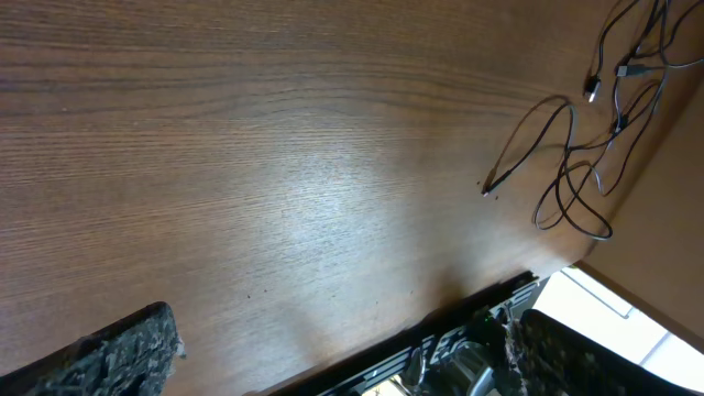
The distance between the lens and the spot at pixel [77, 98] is 16.1cm.
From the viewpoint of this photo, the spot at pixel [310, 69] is 21.9cm away.
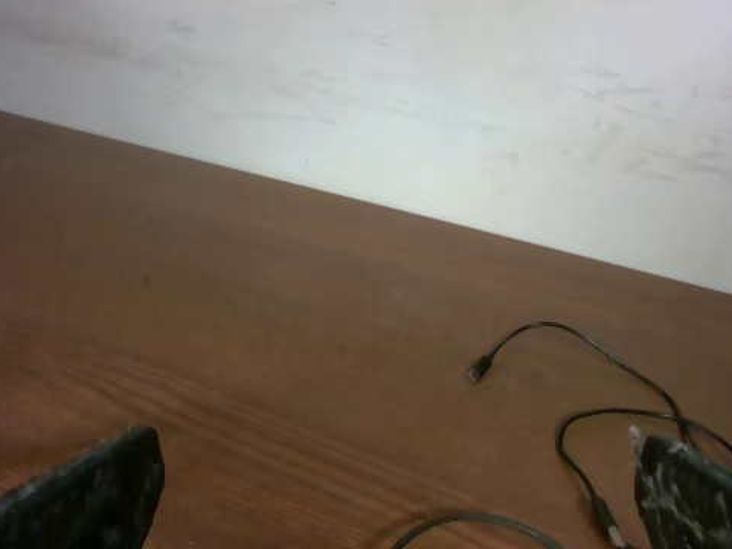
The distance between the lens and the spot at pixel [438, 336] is 41.8cm.
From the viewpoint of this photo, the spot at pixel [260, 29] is 62.3cm away.
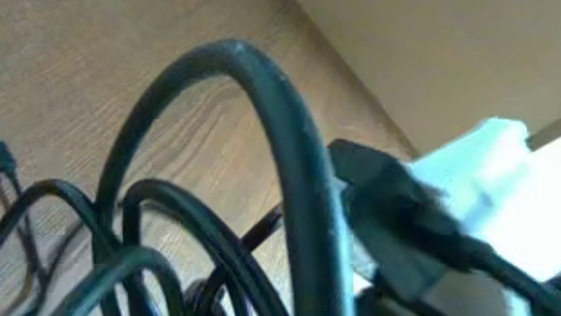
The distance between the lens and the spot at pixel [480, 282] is 15.3cm.
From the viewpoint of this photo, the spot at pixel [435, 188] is 14.8cm away.
